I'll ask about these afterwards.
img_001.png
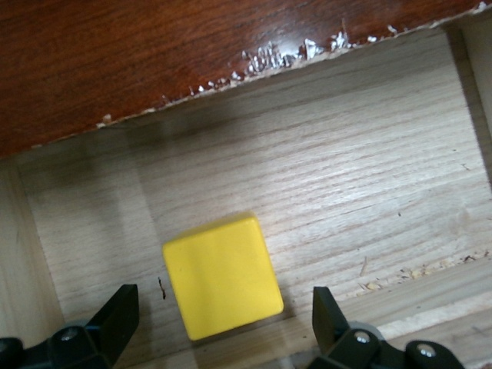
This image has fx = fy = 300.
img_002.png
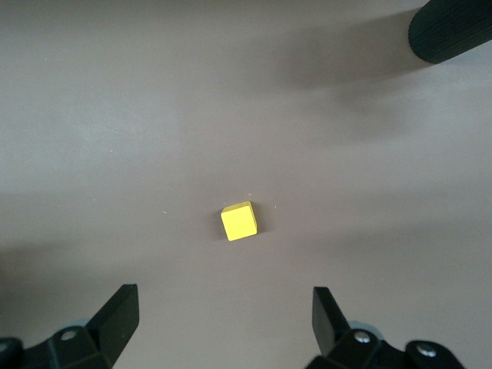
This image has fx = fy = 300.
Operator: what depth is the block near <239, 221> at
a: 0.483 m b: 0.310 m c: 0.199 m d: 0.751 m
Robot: a: 0.483 m
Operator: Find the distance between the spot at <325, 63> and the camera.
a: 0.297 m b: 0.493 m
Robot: b: 0.493 m
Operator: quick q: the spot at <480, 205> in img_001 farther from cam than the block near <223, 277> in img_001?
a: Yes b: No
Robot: a: Yes
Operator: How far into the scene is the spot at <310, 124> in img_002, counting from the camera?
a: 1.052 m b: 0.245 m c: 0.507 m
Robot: c: 0.507 m
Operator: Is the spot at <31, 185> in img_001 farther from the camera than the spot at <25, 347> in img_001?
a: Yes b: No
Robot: a: Yes
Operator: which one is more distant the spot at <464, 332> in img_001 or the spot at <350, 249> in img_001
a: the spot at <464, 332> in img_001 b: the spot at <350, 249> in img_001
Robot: b: the spot at <350, 249> in img_001
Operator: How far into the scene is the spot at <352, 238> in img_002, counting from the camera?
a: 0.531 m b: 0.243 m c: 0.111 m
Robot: a: 0.531 m
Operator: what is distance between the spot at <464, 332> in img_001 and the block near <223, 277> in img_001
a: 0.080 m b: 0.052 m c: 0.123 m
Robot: c: 0.123 m
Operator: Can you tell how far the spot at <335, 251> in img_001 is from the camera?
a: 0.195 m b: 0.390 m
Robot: a: 0.195 m
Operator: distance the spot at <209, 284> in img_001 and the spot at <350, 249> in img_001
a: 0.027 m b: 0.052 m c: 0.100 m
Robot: c: 0.100 m
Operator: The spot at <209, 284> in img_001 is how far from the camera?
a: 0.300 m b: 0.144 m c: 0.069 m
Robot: b: 0.144 m
